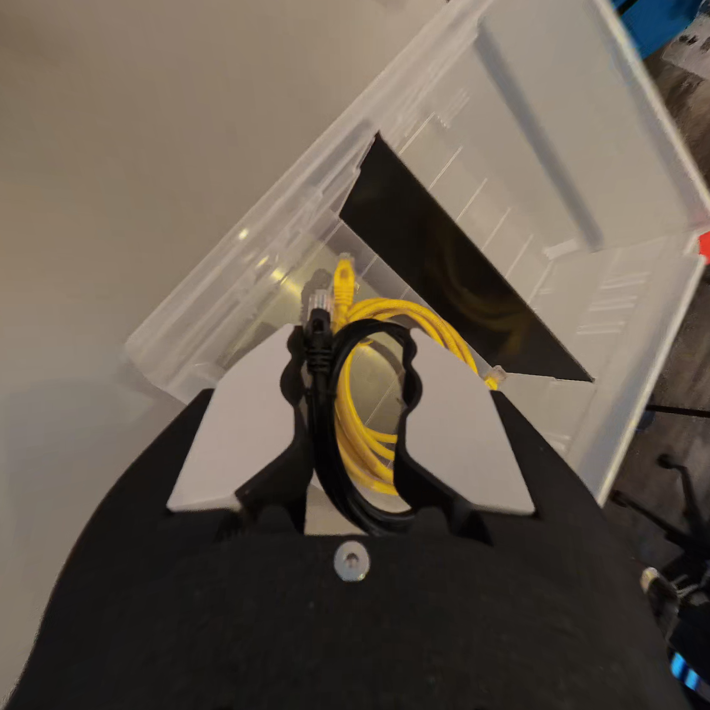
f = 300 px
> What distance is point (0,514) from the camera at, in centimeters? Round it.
I'd estimate 15 cm.
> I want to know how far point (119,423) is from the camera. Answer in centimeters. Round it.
17 cm or so.
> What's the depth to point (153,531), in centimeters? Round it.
6 cm, roughly.
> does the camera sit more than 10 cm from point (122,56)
yep
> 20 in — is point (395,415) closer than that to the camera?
yep
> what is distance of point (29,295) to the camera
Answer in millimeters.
Maybe 153 mm.
